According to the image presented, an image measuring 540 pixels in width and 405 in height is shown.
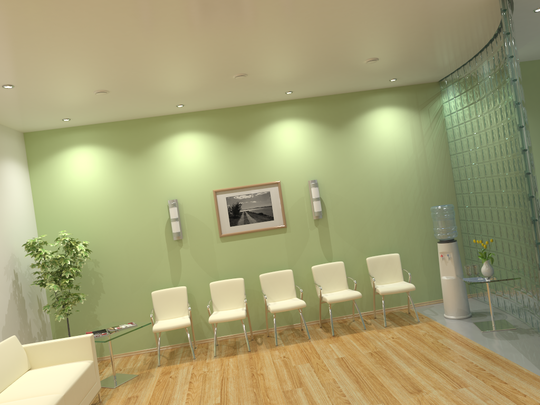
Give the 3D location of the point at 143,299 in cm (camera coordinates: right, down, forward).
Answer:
(-181, 140, 671)

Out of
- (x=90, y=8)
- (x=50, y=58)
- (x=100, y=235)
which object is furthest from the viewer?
(x=100, y=235)

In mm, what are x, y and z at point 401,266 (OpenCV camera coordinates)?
(1910, 930, 6788)

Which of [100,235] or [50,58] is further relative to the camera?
[100,235]

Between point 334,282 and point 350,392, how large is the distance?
245 cm

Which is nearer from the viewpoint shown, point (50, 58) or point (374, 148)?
point (50, 58)

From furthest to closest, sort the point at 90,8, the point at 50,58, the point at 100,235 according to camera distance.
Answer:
the point at 100,235 → the point at 50,58 → the point at 90,8

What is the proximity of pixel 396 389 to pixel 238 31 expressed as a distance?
3.50m

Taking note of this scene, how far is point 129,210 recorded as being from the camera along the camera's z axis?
6.72 meters

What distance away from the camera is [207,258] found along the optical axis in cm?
681

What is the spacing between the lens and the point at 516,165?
16.8 ft

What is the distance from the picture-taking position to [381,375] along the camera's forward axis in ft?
15.3

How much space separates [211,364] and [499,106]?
461cm

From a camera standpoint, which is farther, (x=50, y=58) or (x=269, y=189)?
(x=269, y=189)

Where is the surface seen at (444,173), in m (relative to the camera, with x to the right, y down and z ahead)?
(2.68, -0.45, 7.16)

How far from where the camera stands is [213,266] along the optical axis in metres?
6.81

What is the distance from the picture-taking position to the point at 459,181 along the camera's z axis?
23.0 feet

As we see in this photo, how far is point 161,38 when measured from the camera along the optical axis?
12.7 ft

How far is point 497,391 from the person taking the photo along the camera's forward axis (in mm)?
3996

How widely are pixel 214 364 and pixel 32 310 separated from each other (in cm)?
250

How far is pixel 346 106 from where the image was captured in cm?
704

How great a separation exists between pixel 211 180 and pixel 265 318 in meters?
2.17

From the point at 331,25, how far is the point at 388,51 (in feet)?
4.34
